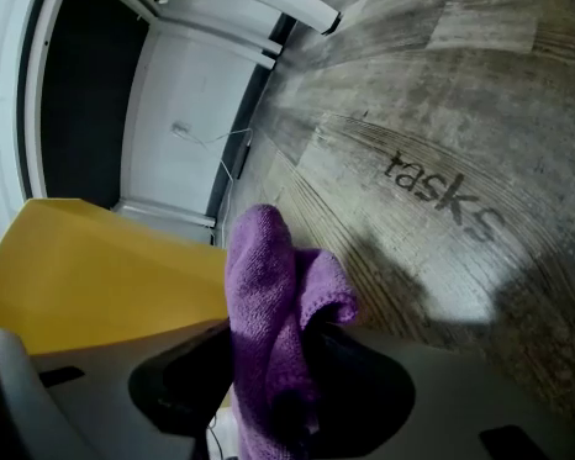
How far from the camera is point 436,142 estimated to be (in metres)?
0.110

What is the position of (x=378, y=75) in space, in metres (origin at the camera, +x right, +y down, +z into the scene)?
(0.109, -0.178, 0.170)

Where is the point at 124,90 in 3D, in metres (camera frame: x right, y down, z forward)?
(-0.810, -0.713, 0.603)

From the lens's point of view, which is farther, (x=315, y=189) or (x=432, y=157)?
(x=315, y=189)

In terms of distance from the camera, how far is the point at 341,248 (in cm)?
18.1

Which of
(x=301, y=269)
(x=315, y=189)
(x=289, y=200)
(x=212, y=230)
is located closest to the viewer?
(x=301, y=269)

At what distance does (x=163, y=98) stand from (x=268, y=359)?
125.6 cm

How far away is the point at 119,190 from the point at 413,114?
1.481m

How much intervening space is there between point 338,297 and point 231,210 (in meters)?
0.792

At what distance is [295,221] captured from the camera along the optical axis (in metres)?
0.274

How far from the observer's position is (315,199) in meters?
0.240

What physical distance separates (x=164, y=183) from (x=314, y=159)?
1187 millimetres

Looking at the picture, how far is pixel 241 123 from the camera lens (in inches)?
38.96

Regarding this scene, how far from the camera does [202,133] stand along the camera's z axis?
3.178 ft

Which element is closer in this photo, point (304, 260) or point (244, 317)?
point (244, 317)

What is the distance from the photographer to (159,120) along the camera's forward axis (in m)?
0.839

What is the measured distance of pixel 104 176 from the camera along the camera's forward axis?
0.718 metres

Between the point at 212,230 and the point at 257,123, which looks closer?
the point at 257,123

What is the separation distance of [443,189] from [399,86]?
120 millimetres

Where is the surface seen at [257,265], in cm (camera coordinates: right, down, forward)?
(-1.5, 1.8, 9.4)

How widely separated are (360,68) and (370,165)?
16.4 centimetres

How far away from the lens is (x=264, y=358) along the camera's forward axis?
0.251 ft

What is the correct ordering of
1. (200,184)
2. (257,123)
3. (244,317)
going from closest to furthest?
(244,317) < (257,123) < (200,184)
